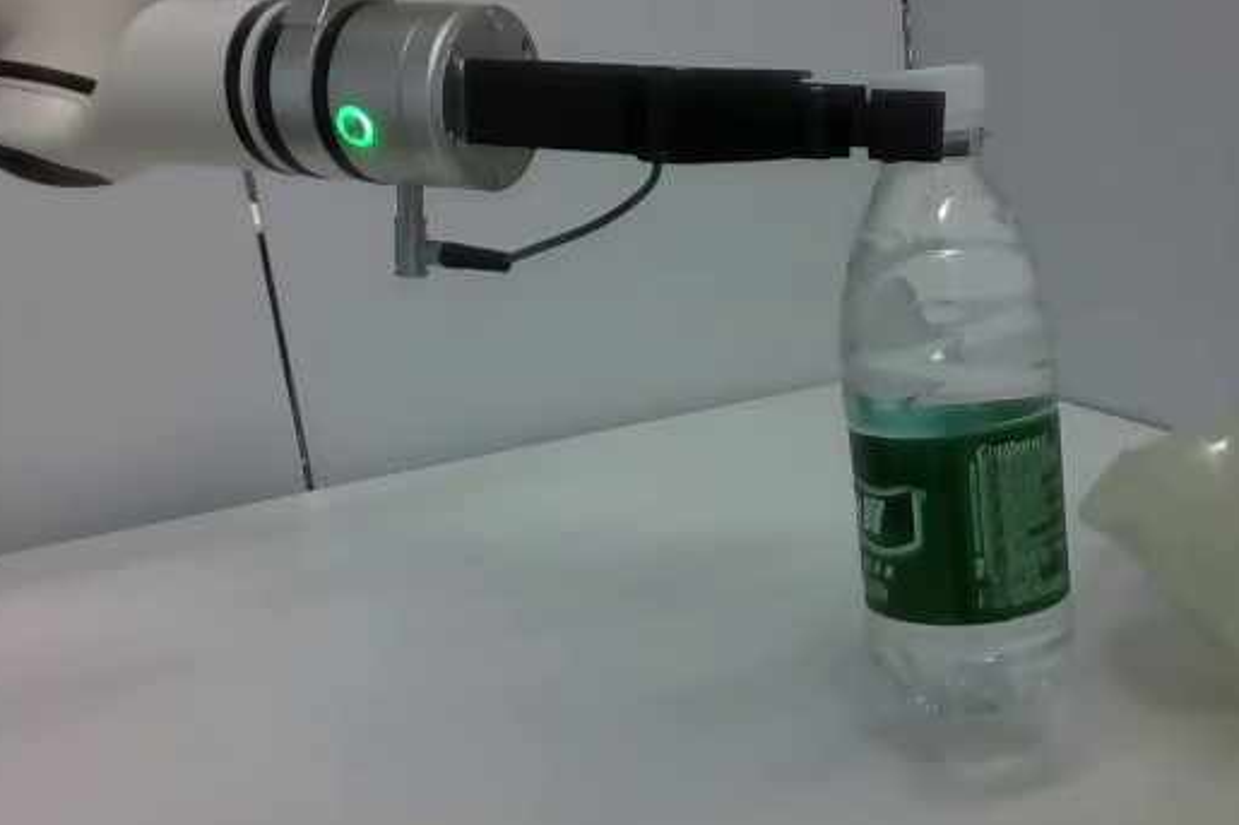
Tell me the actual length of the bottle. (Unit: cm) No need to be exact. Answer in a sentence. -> Based on the photo, the length of the bottle is estimated at 20 cm.
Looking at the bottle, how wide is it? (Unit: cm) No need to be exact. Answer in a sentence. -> The bottle is approximately 6 cm in width.
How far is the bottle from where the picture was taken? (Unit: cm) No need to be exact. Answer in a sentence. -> In this image, the depth of the bottle is roughly 39 cm.
